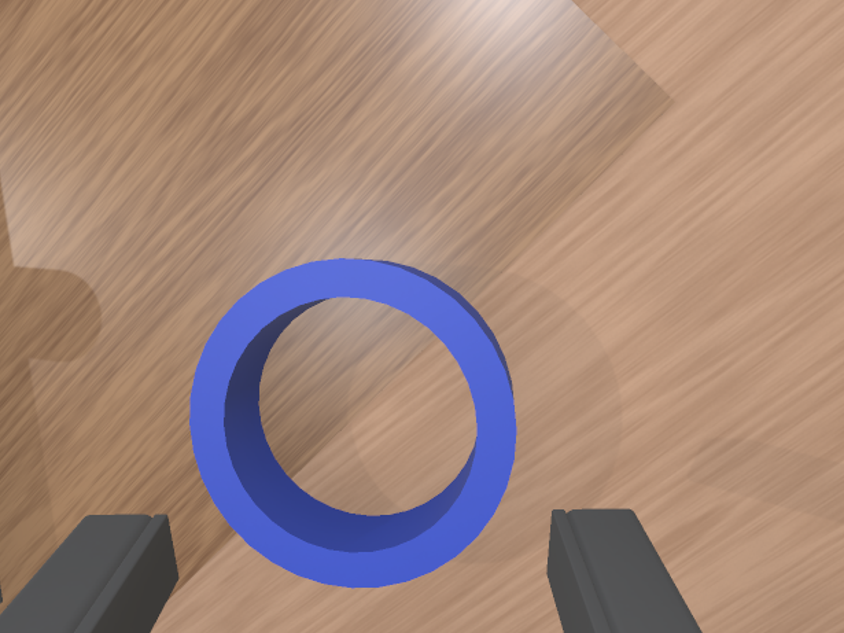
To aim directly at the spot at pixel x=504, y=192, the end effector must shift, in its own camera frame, up.
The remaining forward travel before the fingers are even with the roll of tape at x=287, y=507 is 6.9 centimeters.
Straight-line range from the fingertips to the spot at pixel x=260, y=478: 9.1 centimeters.
